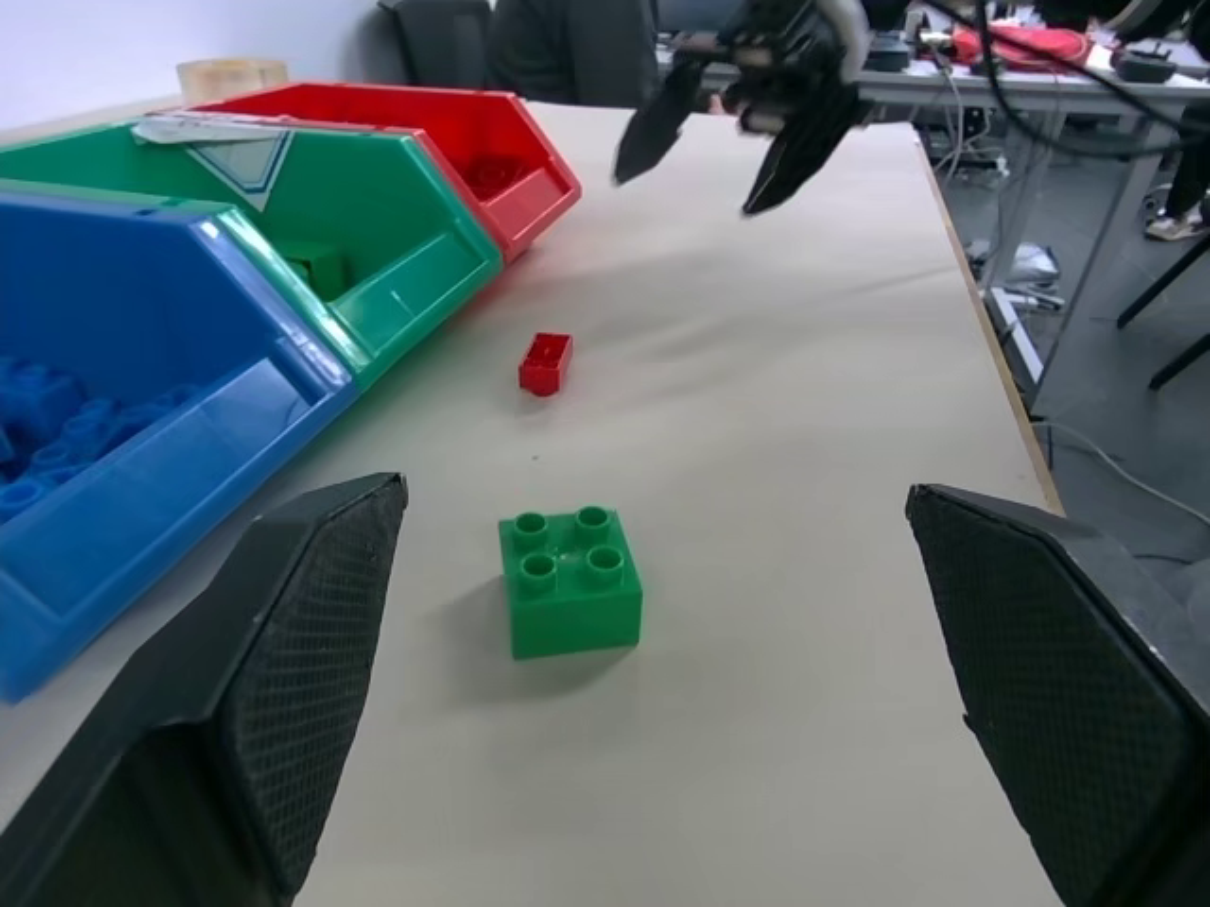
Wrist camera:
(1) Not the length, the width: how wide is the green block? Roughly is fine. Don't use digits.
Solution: Thirty-one millimetres.
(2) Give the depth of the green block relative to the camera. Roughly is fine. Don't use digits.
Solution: One hundred eighty millimetres.
